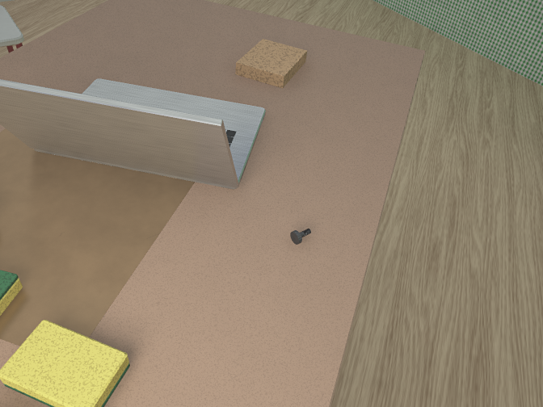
Question: Check whether the distance from the camera to point (9, 396) exceeds 30 cm.
Answer: yes

Question: checking depth order, point (107, 146) or the box at (271, 63) nearer the camera?
Answer: Point (107, 146), I think.

Question: Identify the one closer to the camera: point (188, 55) or the laptop at (124, 126).
Answer: The laptop at (124, 126).

Question: I need to know which of point (124, 223) and point (33, 357) is farther from the camera.
Answer: Point (124, 223) is farther.

Question: Does point (121, 45) sit beyond the 200 cm mark from the camera?
Answer: no

Question: Quick one: depth of point (231, 112), in centimeters?
Answer: Roughly 83 cm.

Question: Can you measure the laptop at (124, 126) to the box at (271, 63), in centimeters?
Answer: ~47 cm

